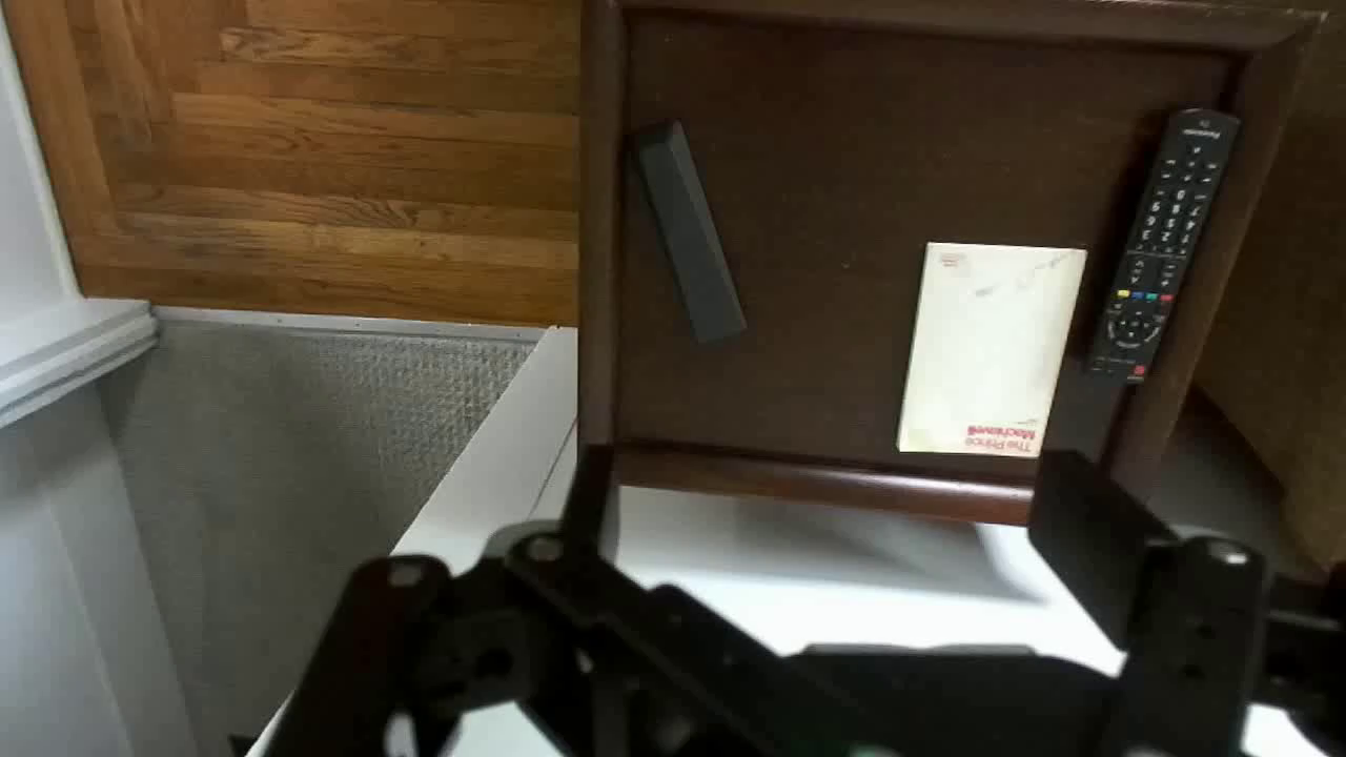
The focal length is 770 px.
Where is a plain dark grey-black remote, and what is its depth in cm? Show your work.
Location: (1199, 138)
Opposite edges: (1113, 375), (1209, 110)
Size in the image = √((1209 − 1113)² + (375 − 110)²) = 282 px
Actual size ≈ 20.3 cm
Distance = focal length × actual size / size in the image = 770 × 20.3 / 282 = 55.4 cm
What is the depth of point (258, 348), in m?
1.494
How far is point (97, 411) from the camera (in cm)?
153.4
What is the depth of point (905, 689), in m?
0.090
